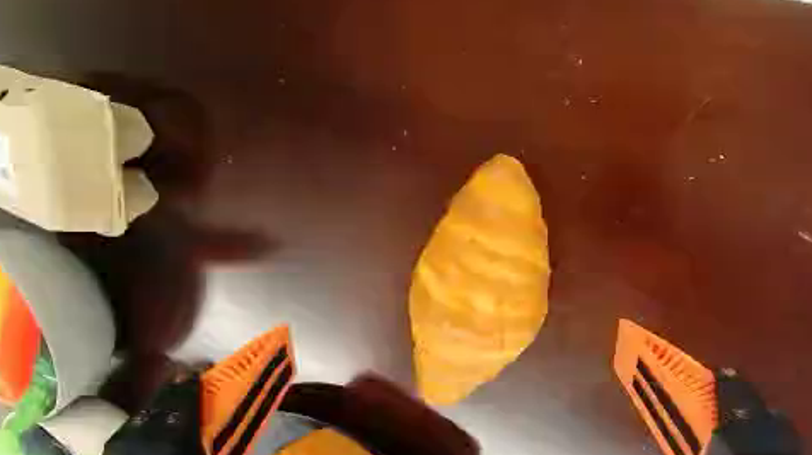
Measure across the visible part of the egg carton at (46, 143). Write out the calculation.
Real size ≈ 9.2 cm
Endpoints: (26, 220), (63, 81)
Size in pixels = √((63 - 26)² + (220 - 81)²) = 144 px
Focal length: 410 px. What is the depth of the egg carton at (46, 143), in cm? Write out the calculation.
Distance = focal length · real size / size in pixels = 410 · 9.2 / 144 = 26.2 cm
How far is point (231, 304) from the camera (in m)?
0.31
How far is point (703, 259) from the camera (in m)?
0.19
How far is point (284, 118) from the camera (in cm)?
24.9
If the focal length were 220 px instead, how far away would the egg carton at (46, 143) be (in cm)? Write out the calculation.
Distance = focal length · real size / size in pixels = 220 · 9.2 / 144 = 14.1 cm
